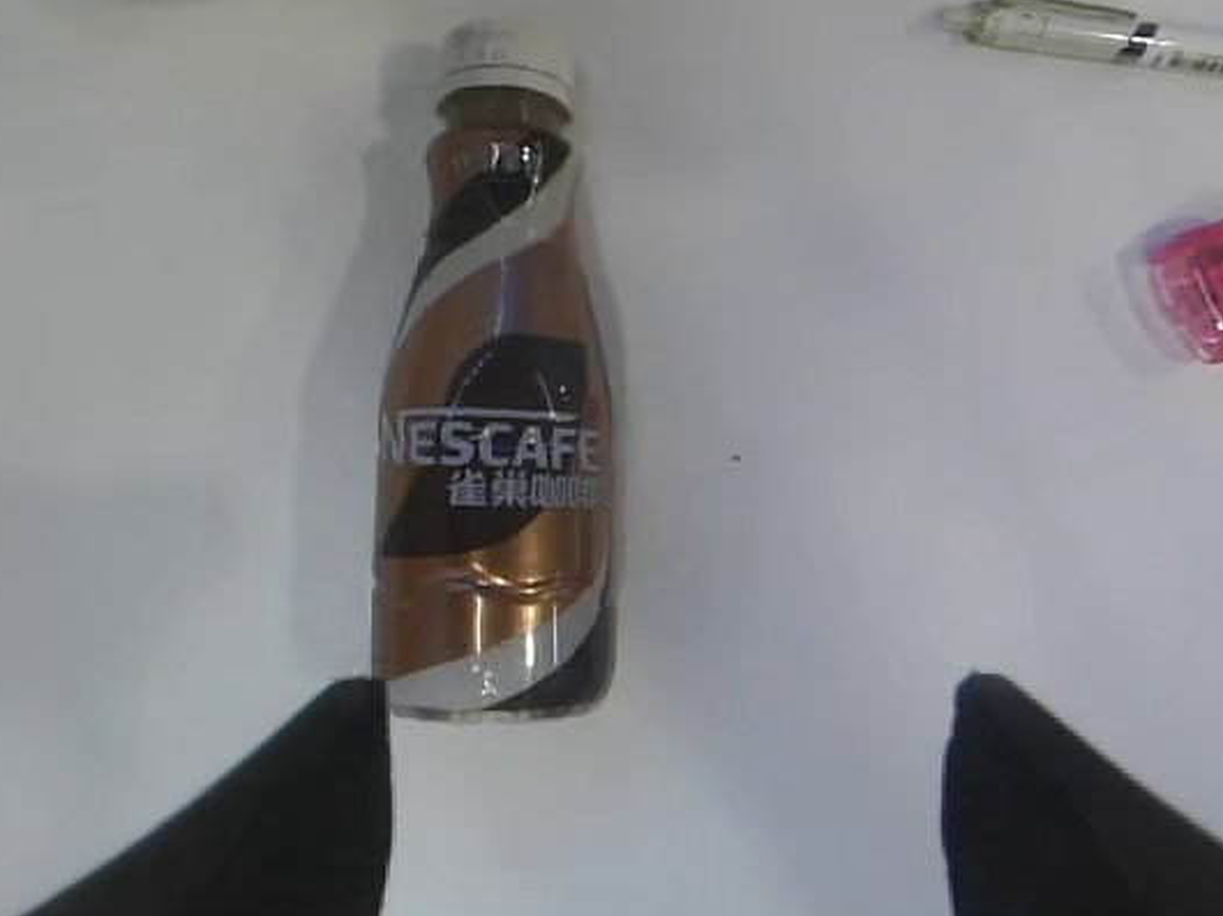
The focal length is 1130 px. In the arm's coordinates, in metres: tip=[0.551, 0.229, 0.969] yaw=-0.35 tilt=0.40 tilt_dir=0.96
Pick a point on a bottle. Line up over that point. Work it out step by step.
Bottle: at (497, 471)
Spot straight below the gripper: (596, 606)
Error right in the picture ≈ -0.023 m
Error up in the picture ≈ 0.030 m
Picture right, in the arm's axes = (cos(yaw), sin(yaw)) = (cos(-0.35), sin(-0.35)) = (0.939, -0.343)
Picture up, in the arm's axes = (-sin(yaw), cos(yaw)) = (0.343, 0.939)
Move = error right × picture right + error up × picture up = -0.023 × (0.939, -0.343) + 0.030 × (0.343, 0.939) = (-0.011, 0.036) m
Target = tip + move = (0.551, 0.229) + (-0.011, 0.036) = (0.540, 0.265) m
Length of the move = √((-0.011)² + 0.036²) = 0.038 m
Already lined up (within 0.02 m)? 0.038 ≥ 0.02, so no
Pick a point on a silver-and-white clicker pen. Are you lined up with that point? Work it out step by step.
Silver-and-white clicker pen: at (1014, 21)
Spot straight below the gripper: (596, 606)
Error right in the picture ≈ 0.118 m
Error up in the picture ≈ 0.159 m
Picture right, in the arm's axes = (cos(yaw), sin(yaw)) = (cos(-0.35), sin(-0.35)) = (0.939, -0.343)
Picture up, in the arm's axes = (-sin(yaw), cos(yaw)) = (0.343, 0.939)
Move = error right × picture right + error up × picture up = 0.118 × (0.939, -0.343) + 0.159 × (0.343, 0.939) = (0.165, 0.109) m
Target = tip + move = (0.551, 0.229) + (0.165, 0.109) = (0.716, 0.338) m
Length of the move = √(0.165² + 0.109²) = 0.198 m
Lined up (within 0.02 m)? 0.198 ≥ 0.02, so no
